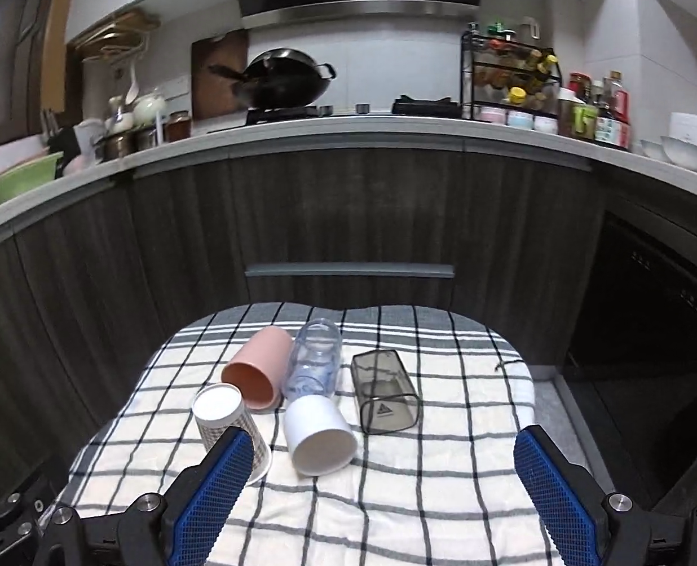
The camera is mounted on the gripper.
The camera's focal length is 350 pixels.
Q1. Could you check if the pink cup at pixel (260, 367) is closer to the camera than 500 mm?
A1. yes

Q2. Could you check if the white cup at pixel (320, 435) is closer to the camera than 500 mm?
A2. yes

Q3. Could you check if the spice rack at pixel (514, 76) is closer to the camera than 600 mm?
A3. no

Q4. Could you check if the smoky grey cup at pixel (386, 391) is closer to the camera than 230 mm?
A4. no

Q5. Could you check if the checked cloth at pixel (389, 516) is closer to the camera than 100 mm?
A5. no

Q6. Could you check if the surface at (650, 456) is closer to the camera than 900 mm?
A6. yes

